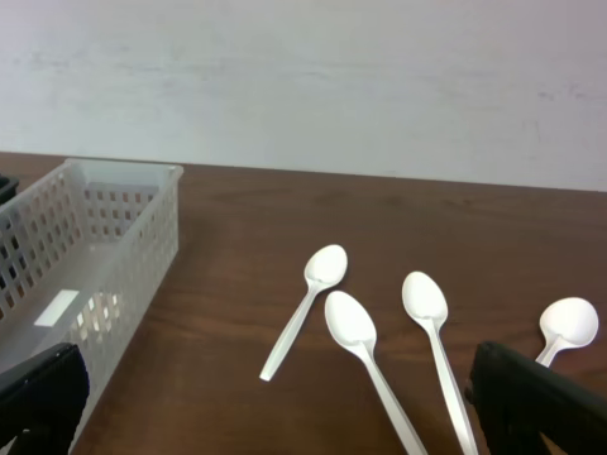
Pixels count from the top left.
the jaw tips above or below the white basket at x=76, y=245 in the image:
below
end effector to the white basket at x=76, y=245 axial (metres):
0.296
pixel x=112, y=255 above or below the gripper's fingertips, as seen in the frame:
above
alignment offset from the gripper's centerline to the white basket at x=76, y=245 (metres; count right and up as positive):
(-0.199, -0.120)
